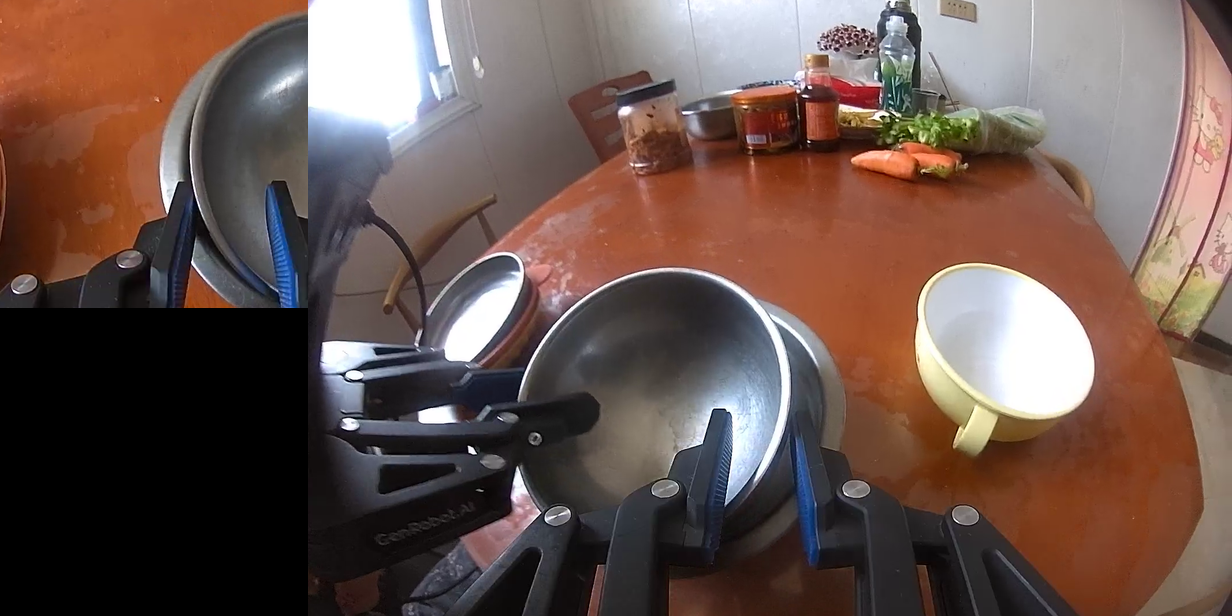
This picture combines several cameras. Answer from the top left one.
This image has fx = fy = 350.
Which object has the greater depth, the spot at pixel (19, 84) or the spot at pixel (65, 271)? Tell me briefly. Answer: The spot at pixel (19, 84) is farther.
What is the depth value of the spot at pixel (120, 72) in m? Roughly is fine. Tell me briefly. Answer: Estimated at 0.22 metres.
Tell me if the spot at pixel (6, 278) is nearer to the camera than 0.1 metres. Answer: no
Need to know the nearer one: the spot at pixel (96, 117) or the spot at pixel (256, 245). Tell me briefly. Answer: Going with the spot at pixel (256, 245).
